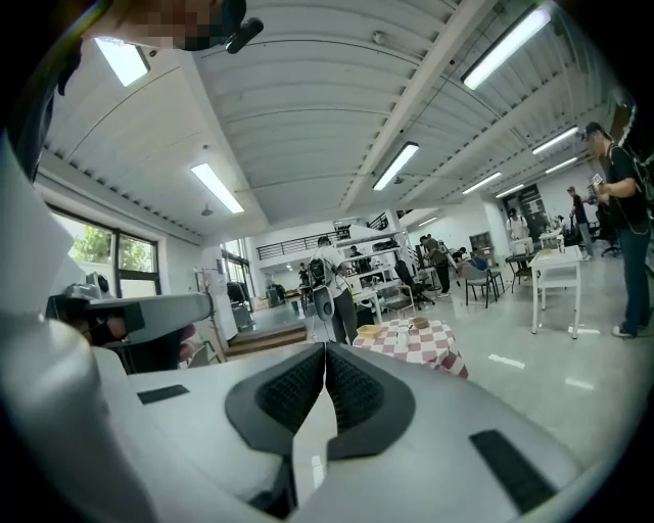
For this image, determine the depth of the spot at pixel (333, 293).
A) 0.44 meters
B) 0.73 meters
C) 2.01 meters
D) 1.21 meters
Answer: C) 2.01 meters
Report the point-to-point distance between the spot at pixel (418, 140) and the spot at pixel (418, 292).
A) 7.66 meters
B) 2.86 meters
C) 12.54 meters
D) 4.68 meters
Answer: B) 2.86 meters
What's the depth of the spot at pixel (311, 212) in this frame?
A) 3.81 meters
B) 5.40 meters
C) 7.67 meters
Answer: A) 3.81 meters
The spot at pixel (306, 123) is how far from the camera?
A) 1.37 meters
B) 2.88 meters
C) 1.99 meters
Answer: A) 1.37 meters
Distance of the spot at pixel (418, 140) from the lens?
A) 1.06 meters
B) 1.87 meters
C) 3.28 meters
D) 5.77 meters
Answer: B) 1.87 meters
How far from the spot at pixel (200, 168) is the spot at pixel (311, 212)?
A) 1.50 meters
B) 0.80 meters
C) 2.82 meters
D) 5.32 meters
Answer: C) 2.82 meters
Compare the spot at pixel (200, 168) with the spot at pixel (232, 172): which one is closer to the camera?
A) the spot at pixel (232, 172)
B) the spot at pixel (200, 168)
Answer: B) the spot at pixel (200, 168)
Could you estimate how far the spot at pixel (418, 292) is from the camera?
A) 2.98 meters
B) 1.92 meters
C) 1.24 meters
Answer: A) 2.98 meters
